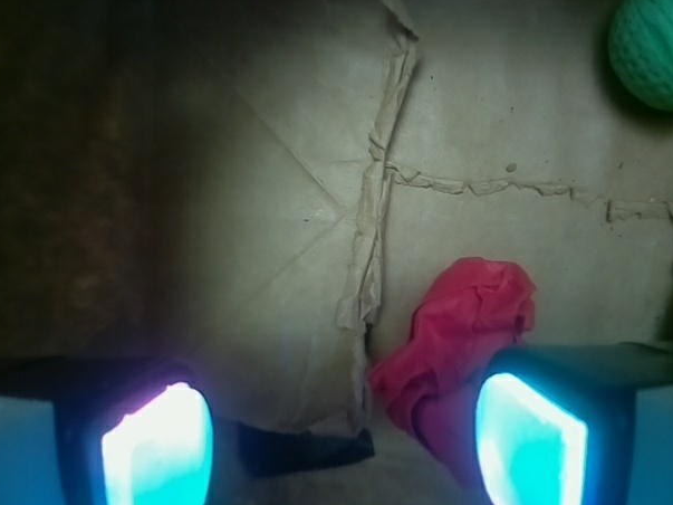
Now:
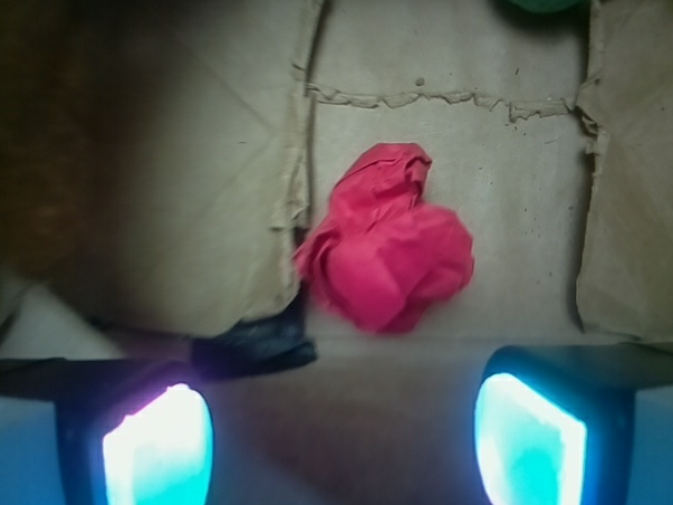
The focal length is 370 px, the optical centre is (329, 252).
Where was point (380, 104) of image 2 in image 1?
[464, 190]
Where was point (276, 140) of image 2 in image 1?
[345, 222]
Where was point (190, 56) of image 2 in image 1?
[250, 115]
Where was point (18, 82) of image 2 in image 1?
[52, 143]
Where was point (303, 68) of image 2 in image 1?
[383, 147]
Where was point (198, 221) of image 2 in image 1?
[251, 302]
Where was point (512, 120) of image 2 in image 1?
[609, 219]
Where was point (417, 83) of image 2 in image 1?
[509, 169]
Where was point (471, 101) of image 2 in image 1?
[567, 194]
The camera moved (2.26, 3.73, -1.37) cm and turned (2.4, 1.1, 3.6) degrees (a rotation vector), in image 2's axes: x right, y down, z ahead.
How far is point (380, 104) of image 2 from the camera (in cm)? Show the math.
Same point in image 1: (464, 190)
Lens distortion: small
Without the rotation = (464, 190) rotated by (-2.4, -1.1, -3.6) degrees = (452, 198)
Disparity in y = 198 - 104 = 94 px
Pixels from centre = 198 - 252 = -54 px
Depth = (focal length * move down - pixels from centre * move ahead) / disparity = (370 * 3.73 - (-54) * (-1.37)) / 94 = (1380.1 - 73.98) / 94 = 1306.12 / 94 = 13.9 cm
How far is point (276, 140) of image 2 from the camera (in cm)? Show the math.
Same point in image 1: (345, 222)
Lens distortion: small
Without the rotation = (345, 222) rotated by (-2.4, -1.1, -3.6) degrees = (336, 237)
Disparity in y = 237 - 140 = 97 px
Pixels from centre = 237 - 252 = -15 px
Depth = (focal length * move down - pixels from centre * move ahead) / disparity = (370 * 3.73 - (-15) * (-1.37)) / 97 = (1380.1 - 20.55) / 97 = 1359.55 / 97 = 14.0 cm
